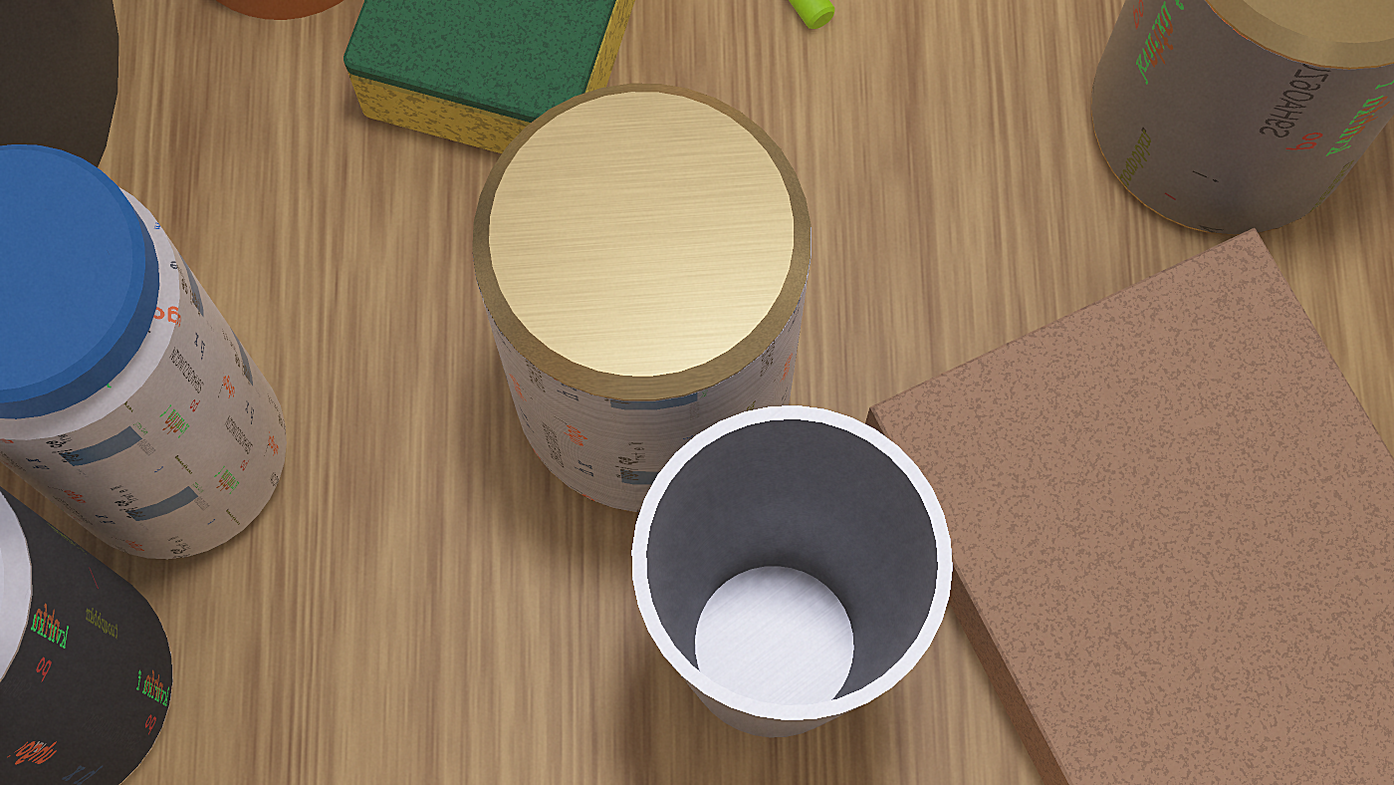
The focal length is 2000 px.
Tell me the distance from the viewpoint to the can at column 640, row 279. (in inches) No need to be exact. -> 17 in
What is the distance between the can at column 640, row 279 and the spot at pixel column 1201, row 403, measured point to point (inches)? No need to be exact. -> 6 in
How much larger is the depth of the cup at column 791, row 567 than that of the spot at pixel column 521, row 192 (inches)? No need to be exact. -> 3 in
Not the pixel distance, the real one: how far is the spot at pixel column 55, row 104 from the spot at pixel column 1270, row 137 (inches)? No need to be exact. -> 12 in
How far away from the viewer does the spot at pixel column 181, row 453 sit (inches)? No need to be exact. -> 18 in
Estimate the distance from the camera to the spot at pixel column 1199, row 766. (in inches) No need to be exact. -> 19 in
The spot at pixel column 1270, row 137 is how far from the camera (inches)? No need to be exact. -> 19 in
